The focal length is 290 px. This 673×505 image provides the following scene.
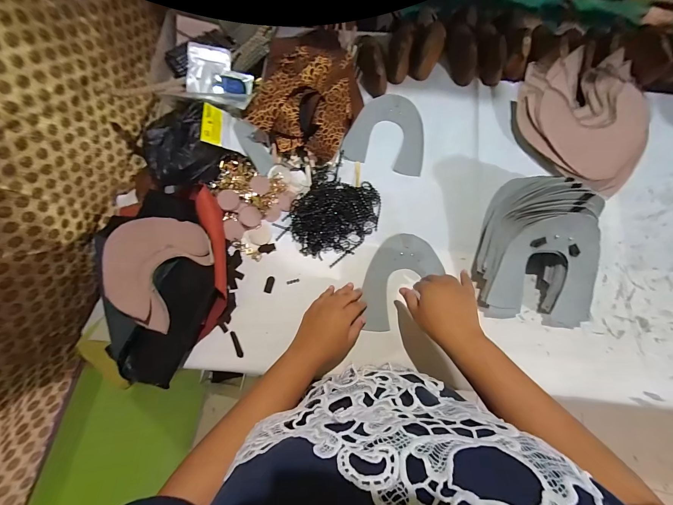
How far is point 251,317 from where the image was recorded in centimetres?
45.8

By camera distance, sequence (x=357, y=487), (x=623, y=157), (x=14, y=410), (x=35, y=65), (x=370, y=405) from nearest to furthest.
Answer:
(x=357, y=487)
(x=370, y=405)
(x=35, y=65)
(x=14, y=410)
(x=623, y=157)

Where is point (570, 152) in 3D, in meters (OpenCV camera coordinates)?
(0.406, -0.174, 0.500)

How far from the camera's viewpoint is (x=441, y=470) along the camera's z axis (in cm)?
16.7

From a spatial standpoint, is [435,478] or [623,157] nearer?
[435,478]

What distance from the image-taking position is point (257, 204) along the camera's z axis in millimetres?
495

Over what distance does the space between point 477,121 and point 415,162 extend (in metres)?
0.151

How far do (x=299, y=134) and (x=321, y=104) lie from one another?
0.195 ft

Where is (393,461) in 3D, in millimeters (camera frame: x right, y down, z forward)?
(34, 127, 175)

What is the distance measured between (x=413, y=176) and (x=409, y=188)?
0.085 ft

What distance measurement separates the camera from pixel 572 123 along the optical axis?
0.492 metres

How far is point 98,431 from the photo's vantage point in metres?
0.606

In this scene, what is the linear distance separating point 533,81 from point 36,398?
101.7 cm

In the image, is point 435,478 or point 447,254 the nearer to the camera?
point 435,478

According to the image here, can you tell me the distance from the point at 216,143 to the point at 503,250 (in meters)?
0.481

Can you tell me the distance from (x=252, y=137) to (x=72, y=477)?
75.0 centimetres

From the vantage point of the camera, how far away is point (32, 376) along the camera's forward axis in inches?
17.35

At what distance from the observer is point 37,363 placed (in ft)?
1.442

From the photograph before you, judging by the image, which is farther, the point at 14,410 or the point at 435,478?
the point at 14,410

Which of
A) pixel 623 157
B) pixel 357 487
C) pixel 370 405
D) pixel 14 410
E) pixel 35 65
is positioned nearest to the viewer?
pixel 357 487

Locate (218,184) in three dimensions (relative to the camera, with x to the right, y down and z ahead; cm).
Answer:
(-20.5, -11.8, 49.9)

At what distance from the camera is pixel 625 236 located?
1.641ft

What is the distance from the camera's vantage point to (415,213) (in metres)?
0.513
